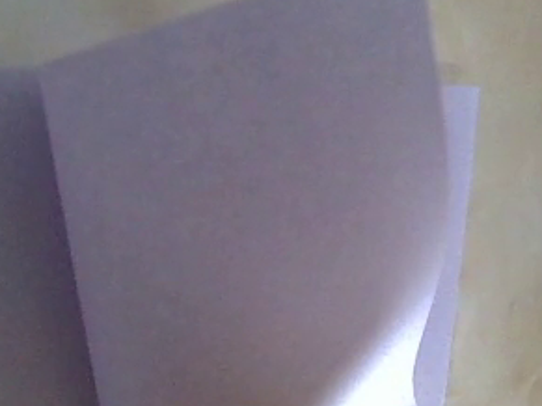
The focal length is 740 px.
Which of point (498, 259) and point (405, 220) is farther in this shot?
point (498, 259)

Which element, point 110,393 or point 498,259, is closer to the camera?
point 110,393

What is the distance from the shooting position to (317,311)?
0.294 feet

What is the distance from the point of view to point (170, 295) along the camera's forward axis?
76 millimetres

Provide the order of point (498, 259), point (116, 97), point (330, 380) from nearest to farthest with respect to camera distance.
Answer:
1. point (116, 97)
2. point (330, 380)
3. point (498, 259)

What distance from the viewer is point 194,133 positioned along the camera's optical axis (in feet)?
0.247

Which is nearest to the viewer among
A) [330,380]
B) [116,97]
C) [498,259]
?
[116,97]

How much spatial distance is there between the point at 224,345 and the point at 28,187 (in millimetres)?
29

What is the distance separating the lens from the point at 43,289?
0.067 metres

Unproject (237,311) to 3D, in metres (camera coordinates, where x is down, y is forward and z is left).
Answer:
(0.012, 0.082, 0.004)

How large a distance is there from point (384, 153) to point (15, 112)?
4.8cm

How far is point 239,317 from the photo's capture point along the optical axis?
0.082 meters

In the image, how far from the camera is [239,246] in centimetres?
8.1

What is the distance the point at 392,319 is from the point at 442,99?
0.031m

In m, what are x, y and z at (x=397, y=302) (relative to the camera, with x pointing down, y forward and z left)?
(0.014, 0.100, -0.017)

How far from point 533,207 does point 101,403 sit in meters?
0.084

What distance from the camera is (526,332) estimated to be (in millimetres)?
131

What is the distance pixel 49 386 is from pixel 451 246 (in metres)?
0.065

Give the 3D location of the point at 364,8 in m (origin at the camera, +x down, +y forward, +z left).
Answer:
(-0.023, 0.090, -0.011)

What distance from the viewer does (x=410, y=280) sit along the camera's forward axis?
0.333 ft

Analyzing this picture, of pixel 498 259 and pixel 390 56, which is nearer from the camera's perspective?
pixel 390 56

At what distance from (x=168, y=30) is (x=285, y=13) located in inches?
0.60

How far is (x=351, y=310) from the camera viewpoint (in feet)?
0.306
